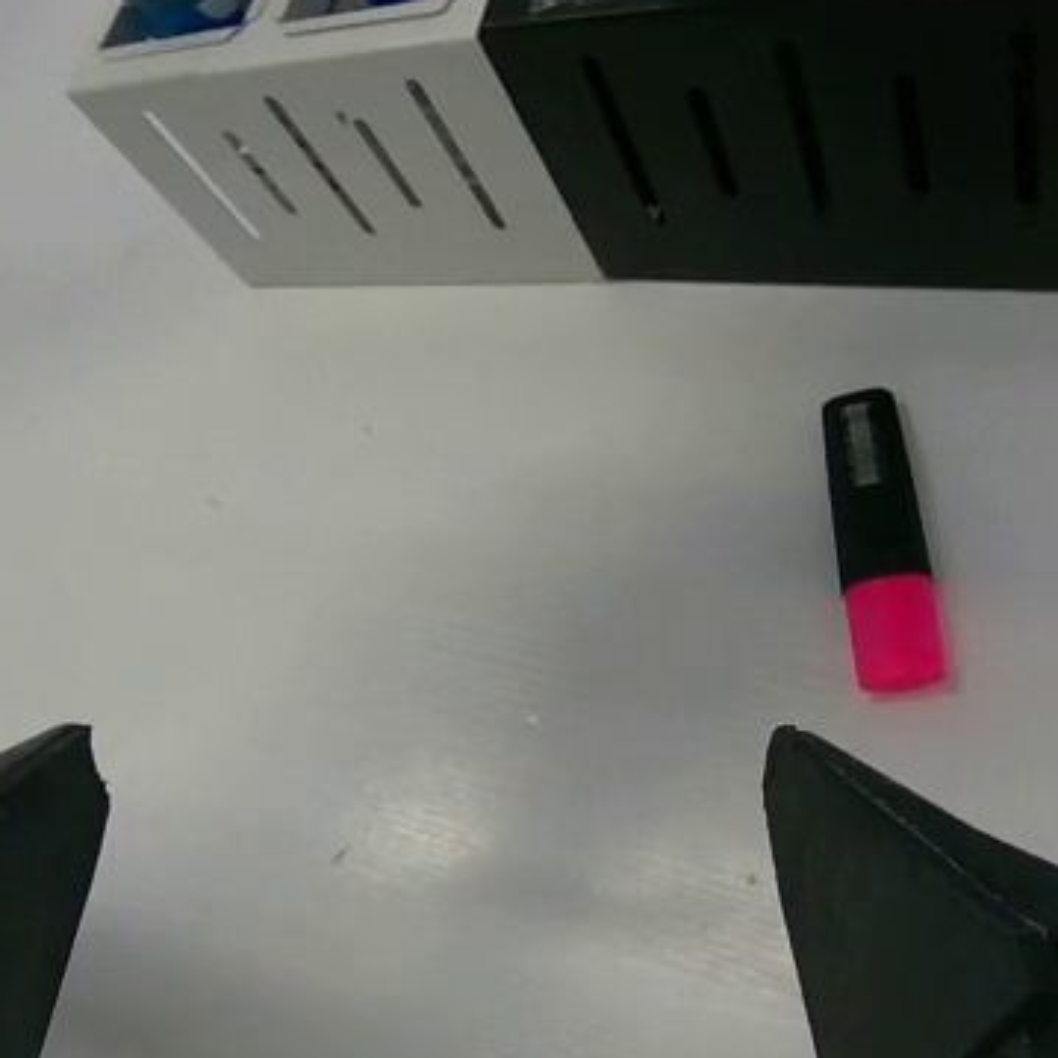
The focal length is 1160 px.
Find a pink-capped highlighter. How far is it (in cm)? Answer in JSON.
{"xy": [891, 590], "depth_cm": 35.0}
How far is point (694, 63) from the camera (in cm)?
34.1
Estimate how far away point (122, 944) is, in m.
0.437
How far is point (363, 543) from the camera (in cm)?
46.4
